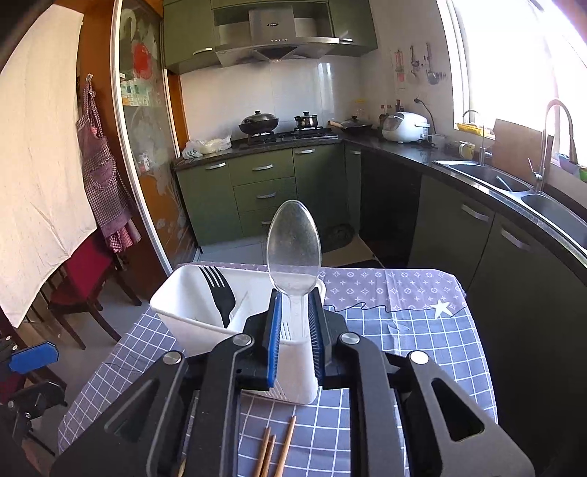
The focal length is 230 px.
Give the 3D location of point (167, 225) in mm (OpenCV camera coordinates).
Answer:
(-805, -111, 1314)

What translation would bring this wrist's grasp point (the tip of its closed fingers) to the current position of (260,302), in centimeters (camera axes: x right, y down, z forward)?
(-2.9, 1.7, 6.7)

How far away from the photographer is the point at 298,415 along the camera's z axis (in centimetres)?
20.2

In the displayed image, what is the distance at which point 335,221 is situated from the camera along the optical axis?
192.4 centimetres

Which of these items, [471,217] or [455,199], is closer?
[471,217]

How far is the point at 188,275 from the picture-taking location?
0.677 ft

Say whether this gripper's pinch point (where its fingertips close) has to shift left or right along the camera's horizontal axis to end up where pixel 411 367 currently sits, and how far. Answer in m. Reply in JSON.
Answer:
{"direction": "right", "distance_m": 0.036}

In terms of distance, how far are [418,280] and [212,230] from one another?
1.670 m

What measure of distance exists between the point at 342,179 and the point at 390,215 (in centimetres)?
66.6

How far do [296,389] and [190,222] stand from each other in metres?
1.826

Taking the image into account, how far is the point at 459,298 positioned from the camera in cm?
30.5

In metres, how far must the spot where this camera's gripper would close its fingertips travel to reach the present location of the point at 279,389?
0.122

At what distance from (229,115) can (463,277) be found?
6.853ft

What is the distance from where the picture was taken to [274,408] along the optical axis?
0.214 m

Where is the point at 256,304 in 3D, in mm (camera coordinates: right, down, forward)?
(-32, 57, 198)

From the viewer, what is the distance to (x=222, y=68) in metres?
1.533

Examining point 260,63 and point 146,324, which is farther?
point 260,63

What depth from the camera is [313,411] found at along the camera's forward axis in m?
0.205

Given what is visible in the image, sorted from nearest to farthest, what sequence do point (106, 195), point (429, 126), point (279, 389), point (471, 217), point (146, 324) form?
point (279, 389)
point (146, 324)
point (471, 217)
point (106, 195)
point (429, 126)

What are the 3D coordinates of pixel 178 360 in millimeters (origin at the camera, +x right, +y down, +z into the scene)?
(-37, 39, 60)

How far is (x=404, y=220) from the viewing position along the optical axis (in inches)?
40.49

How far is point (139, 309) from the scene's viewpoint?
1.316 metres

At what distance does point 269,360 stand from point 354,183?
164.4 centimetres

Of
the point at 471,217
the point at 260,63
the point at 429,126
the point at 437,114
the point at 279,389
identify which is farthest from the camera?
the point at 260,63

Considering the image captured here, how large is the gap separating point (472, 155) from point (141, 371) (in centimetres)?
150.3

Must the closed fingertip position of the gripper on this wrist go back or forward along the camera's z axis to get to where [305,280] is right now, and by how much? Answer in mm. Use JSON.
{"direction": "back", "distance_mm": 25}

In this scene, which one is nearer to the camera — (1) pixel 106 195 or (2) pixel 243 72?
(1) pixel 106 195
